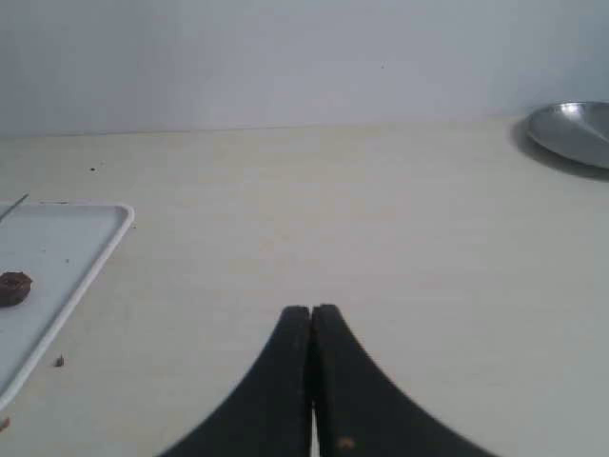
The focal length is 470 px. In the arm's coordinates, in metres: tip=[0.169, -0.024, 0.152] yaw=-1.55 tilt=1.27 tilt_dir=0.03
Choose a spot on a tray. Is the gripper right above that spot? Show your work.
Tray: pixel (90, 258)
Spot straight below the gripper: below the image
Gap right in the image ≈ -0.201 m
Gap up in the image ≈ 0.251 m
Image right, in the arm's axes = (cos(yaw), sin(yaw)) = (cos(-1.55), sin(-1.55)) = (0.021, -1.000)
Image up, in the arm's axes = (-sin(yaw), cos(yaw)) = (1.000, 0.021)
Move = gap right × image right + gap up × image up = -0.201 × (0.021, -1.000) + 0.251 × (1.000, 0.021) = (0.247, 0.206) m
Goal = tip + move = (0.169, -0.024) + (0.247, 0.206) = (0.416, 0.182) m
Length of the move = √(0.247² + 0.206²) = 0.322 m
Lined up (within 0.02 m)? 0.322 ≥ 0.02, so no
